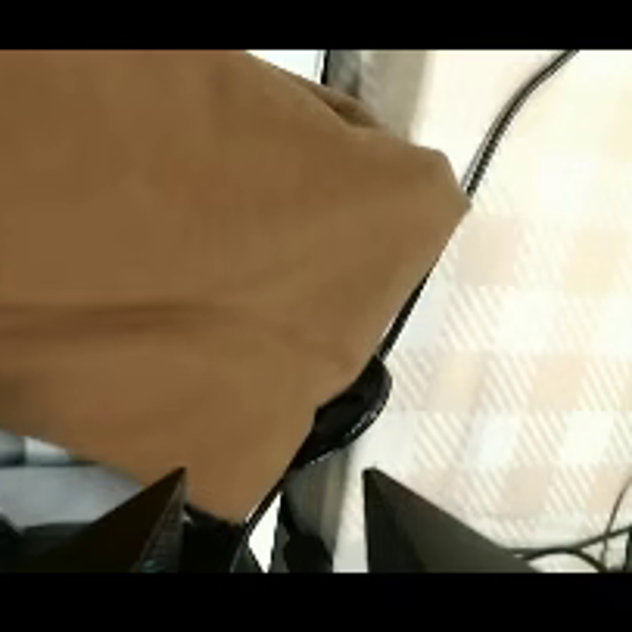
the spot at [565, 175]–the spot at [60, 85] distance (millimeters): 275
lens-to-spot at [219, 272] distance (millimeters): 318
viewer distance to the spot at [565, 175] (millimeters): 415
the spot at [602, 527] distance to camera (millimeters): 500
distance from camera to the spot at [375, 303] (millimeters): 357
the spot at [101, 200] z-depth (millimeters): 296
the spot at [60, 85] camera depth (millimeters): 281
